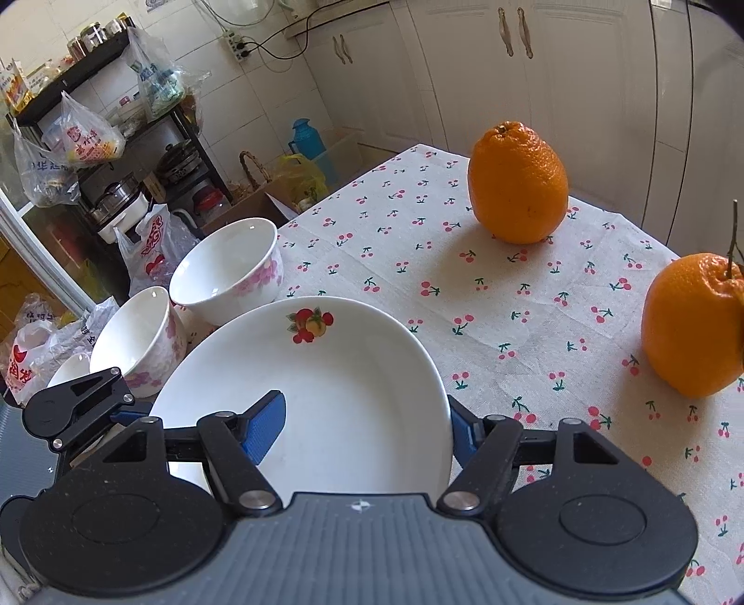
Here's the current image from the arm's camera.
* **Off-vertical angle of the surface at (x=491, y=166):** 23 deg
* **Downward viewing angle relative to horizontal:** 46 deg
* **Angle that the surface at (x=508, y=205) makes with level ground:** 81 deg
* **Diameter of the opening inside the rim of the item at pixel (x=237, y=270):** 10.2 cm
